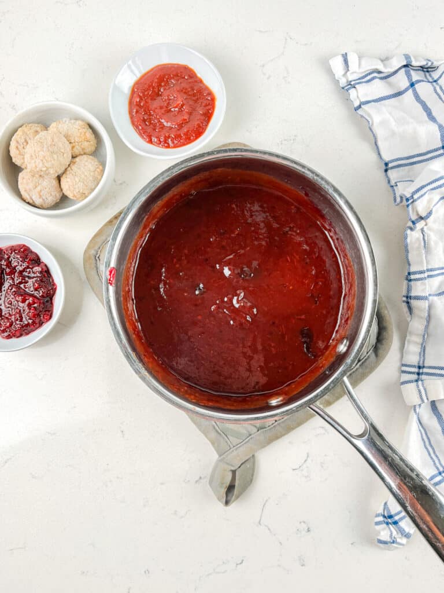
From this vantage point, how far off is the white bowl of red sauce at pixel 167,101 (cm)? Reply in plain English.
=> Around 66.0 centimeters.
How far does the camera sit from the spot at pixel 235,174 (cm)? Reply in plain English.
=> The camera is 56.4 centimeters from the spot at pixel 235,174.
Depth to the bowl rim at pixel 169,150, please. Report lengths in cm. Reply in plain English.
=> Somewhere near 65.8 centimeters.
I'd like the distance from the camera to the small white bowl at pixel 143,67. Report lengths in cm. Reply in plain English.
=> I'd estimate 66.8 centimeters.
What's the 3D distance the glossy red sauce at pixel 237,290 to the white bowl of red sauce at pixel 167,101 (cm)? Reply in plain English.
=> Straight line: 19.0 centimeters.
